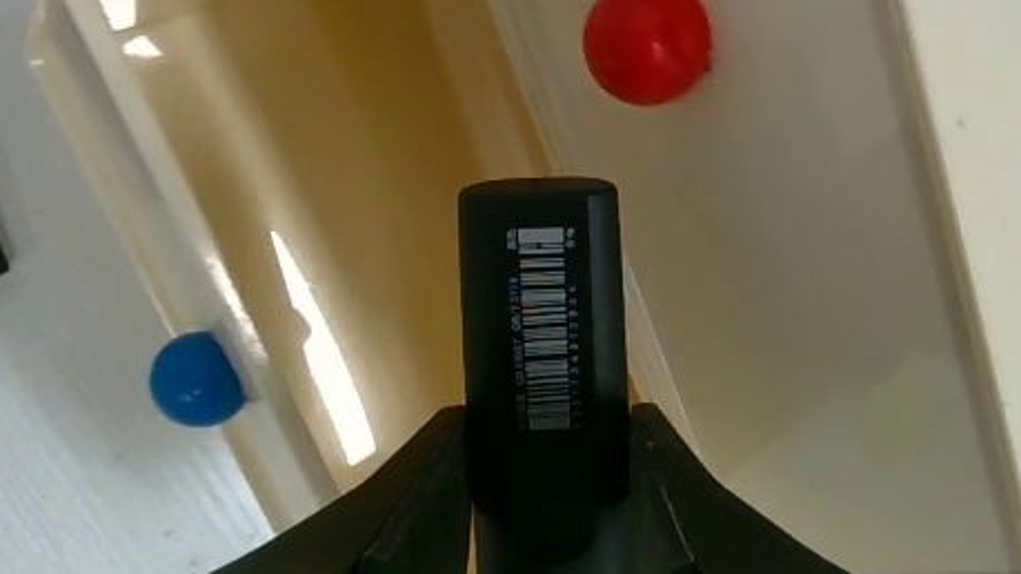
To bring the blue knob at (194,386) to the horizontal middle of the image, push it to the right.
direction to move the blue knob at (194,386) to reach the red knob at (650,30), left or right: right
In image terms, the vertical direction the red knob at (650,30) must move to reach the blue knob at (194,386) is down.
